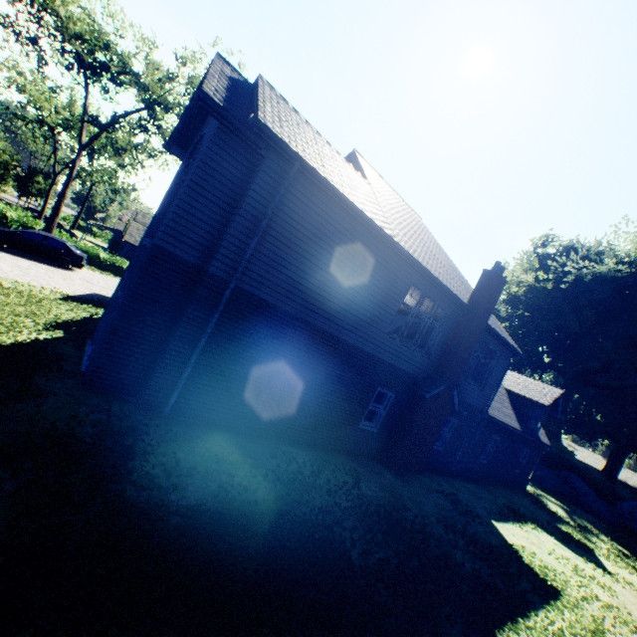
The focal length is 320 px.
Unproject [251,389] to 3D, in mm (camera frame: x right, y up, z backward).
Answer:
(-1844, -1953, -8742)

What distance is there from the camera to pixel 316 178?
7.82 m

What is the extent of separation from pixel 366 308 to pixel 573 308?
133 feet

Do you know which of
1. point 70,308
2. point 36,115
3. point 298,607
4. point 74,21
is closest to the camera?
point 298,607

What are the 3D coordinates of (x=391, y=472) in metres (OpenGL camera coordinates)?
(2.63, -5.54, -11.47)

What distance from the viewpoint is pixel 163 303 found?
24.7 ft

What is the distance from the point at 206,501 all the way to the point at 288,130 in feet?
27.8

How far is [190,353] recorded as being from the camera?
763 centimetres

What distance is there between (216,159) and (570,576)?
16.6 metres

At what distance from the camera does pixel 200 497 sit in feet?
18.9

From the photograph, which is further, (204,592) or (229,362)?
(229,362)

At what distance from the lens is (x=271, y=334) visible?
865 centimetres

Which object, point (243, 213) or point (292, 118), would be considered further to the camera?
point (292, 118)

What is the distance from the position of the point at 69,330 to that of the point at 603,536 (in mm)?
28888

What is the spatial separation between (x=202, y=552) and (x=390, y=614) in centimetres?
325

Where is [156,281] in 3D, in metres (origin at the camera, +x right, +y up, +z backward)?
(-3.73, 0.86, -7.35)

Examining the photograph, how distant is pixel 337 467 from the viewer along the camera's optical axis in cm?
934

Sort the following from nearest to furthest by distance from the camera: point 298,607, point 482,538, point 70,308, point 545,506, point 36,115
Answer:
point 298,607 < point 482,538 < point 70,308 < point 545,506 < point 36,115

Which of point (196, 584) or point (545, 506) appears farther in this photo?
point (545, 506)

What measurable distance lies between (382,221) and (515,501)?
16.7 m

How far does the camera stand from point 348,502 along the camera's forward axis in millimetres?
7953

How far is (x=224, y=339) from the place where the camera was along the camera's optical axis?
26.2 feet

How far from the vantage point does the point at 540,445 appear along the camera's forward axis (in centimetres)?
2156
